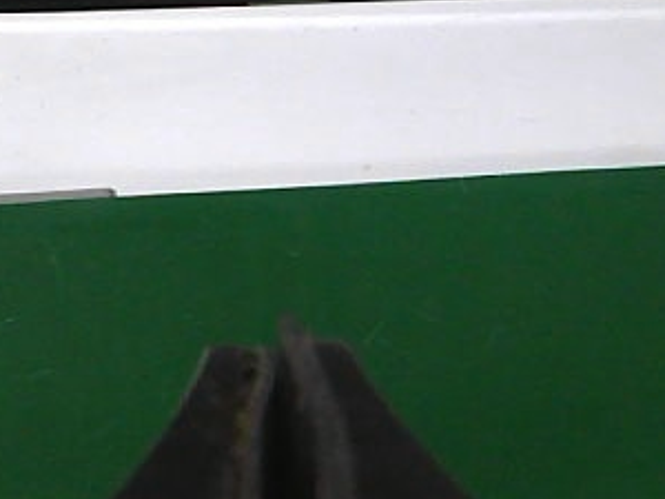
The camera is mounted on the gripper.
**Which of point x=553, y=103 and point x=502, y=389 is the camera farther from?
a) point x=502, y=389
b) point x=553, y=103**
b) point x=553, y=103

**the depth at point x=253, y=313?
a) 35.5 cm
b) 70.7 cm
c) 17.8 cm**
a) 35.5 cm

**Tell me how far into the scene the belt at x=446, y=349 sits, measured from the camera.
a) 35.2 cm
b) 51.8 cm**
a) 35.2 cm

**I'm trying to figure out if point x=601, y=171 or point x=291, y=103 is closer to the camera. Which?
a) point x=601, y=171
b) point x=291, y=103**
a) point x=601, y=171

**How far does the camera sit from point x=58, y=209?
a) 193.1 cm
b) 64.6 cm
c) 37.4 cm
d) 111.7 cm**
c) 37.4 cm

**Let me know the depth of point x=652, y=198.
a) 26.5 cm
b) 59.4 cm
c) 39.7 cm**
c) 39.7 cm

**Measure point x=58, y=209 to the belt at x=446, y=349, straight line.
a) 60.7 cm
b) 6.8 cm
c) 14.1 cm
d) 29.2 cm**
c) 14.1 cm

